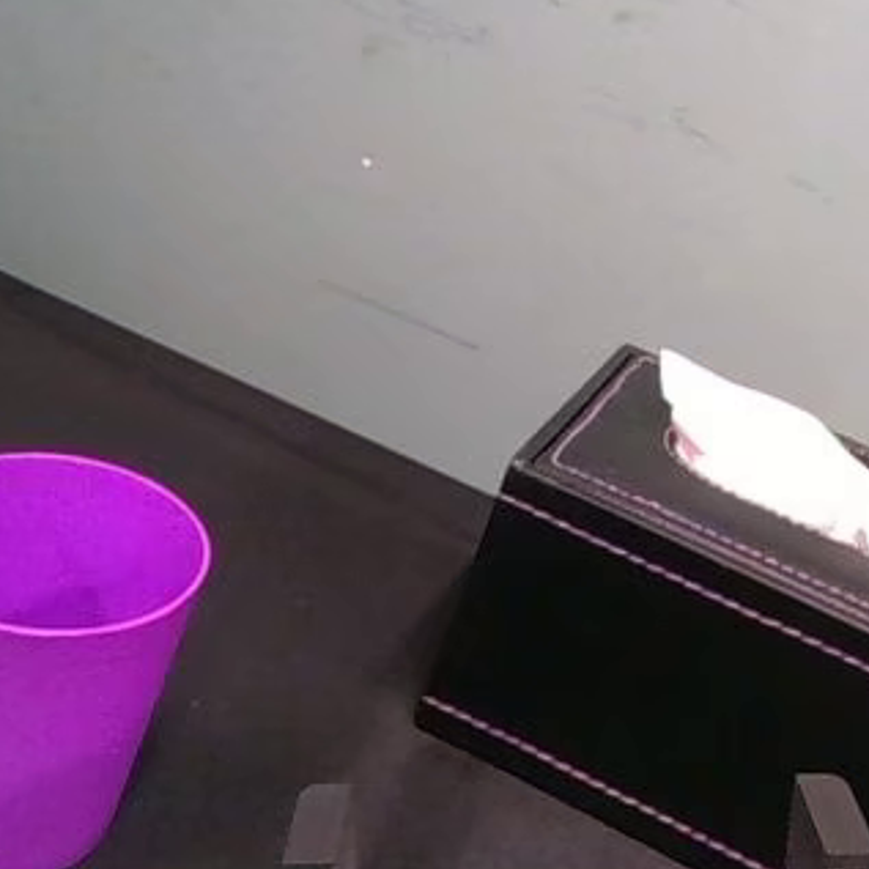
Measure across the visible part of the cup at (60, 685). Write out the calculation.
True size ≈ 9.4 cm
Edges: (31, 452), (83, 857)
Size in the image = √((83 - 31)² + (857 - 452)²) = 408 px
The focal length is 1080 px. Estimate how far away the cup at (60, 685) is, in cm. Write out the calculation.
Distance from the camera = focal length · true size / size in the image = 1080 · 9.4 / 408 = 24.9 cm
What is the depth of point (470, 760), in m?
0.323
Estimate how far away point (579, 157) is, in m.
0.650
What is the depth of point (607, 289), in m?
0.672
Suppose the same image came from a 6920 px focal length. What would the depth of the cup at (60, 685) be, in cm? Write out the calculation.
Distance from the camera = focal length · true size / size in the image = 6920 · 9.4 / 408 = 159.4 cm
